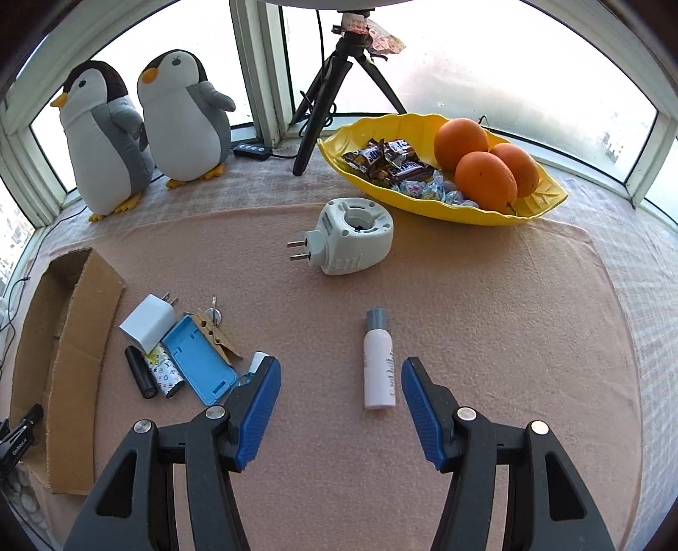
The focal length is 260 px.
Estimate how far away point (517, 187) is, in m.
0.23
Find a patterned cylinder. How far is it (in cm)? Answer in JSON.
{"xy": [165, 376], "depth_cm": 17.0}
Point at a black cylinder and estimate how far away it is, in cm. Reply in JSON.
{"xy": [140, 374], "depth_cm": 16.6}
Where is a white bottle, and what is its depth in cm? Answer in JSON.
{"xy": [379, 364], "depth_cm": 16.6}
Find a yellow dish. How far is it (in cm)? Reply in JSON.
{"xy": [547, 200], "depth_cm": 23.3}
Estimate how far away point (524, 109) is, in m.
0.29
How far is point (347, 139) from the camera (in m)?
0.28
